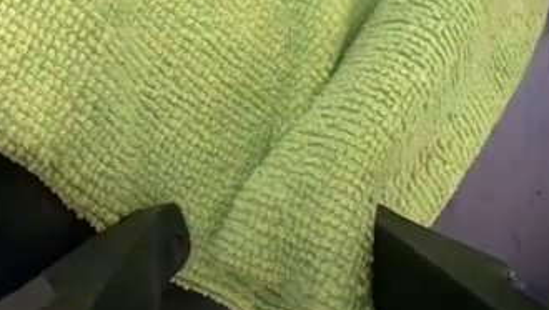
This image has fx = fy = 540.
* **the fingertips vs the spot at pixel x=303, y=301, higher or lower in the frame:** higher
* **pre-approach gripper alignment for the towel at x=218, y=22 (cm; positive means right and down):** (-1, -4)
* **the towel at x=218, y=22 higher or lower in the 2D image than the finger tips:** higher
